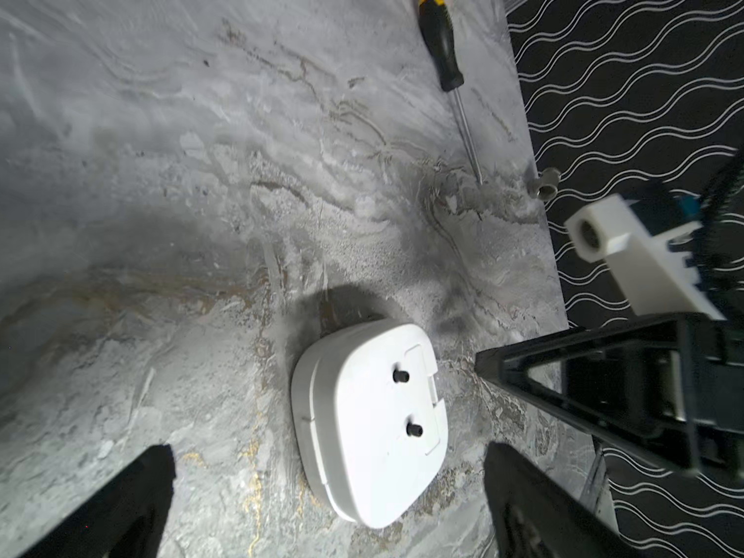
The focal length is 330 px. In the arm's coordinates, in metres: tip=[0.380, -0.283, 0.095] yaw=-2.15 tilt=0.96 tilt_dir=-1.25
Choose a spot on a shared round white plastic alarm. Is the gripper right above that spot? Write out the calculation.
Shared round white plastic alarm: at (370, 416)
Going straight down, the gripper lands at: (218, 425)
Gap right in the image ≈ 0.063 m
Gap up in the image ≈ 0.002 m
Image right, in the arm's axes = (cos(yaw), sin(yaw)) = (cos(-2.15), sin(-2.15)) = (-0.547, -0.837)
Image up, in the arm's axes = (-sin(yaw), cos(yaw)) = (0.837, -0.547)
Move = gap right * image right + gap up * image up = 0.063 * (-0.547, -0.837) + 0.002 * (0.837, -0.547) = (-0.033, -0.054) m
Goal = tip + move = (0.380, -0.283) + (-0.033, -0.054) = (0.347, -0.337) m
Distance to move = sqrt((-0.033)^2 + (-0.054)^2) = 0.063 m
Lined up (within 0.02 m)? 0.063 >= 0.02, so no
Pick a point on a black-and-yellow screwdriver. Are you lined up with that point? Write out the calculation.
Black-and-yellow screwdriver: at (432, 33)
Going straight down, the gripper lands at: (218, 425)
Gap right in the image ≈ 0.182 m
Gap up in the image ≈ 0.320 m
Image right, in the arm's axes = (cos(yaw), sin(yaw)) = (cos(-2.15), sin(-2.15)) = (-0.547, -0.837)
Image up, in the arm's axes = (-sin(yaw), cos(yaw)) = (0.837, -0.547)
Move = gap right * image right + gap up * image up = 0.182 * (-0.547, -0.837) + 0.320 * (0.837, -0.547) = (0.168, -0.327) m
Goal = tip + move = (0.380, -0.283) + (0.168, -0.327) = (0.548, -0.610) m
Distance to move = sqrt(0.168^2 + (-0.327)^2) = 0.368 m
Lined up (within 0.02 m)? 0.368 >= 0.02, so no
